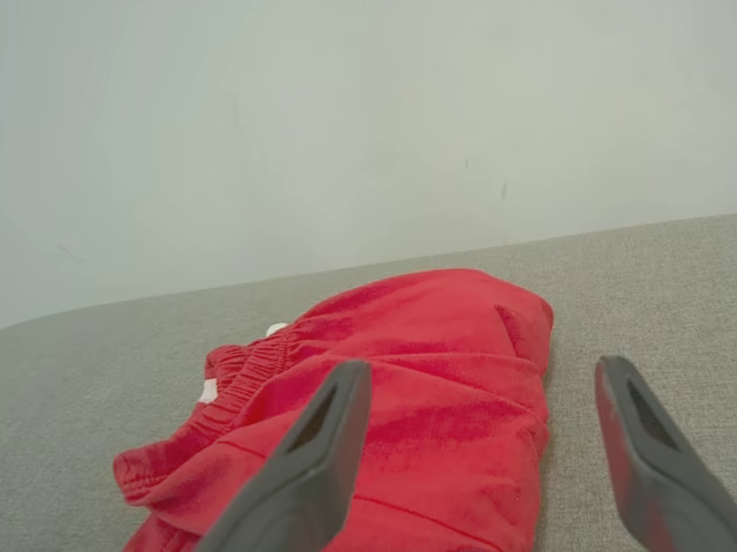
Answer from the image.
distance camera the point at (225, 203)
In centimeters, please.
72.7 centimeters from the camera.
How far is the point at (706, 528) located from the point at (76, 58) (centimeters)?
Around 78.3 centimeters.
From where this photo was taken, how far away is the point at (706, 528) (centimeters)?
6.0 centimeters or so.
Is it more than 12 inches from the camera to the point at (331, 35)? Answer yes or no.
yes
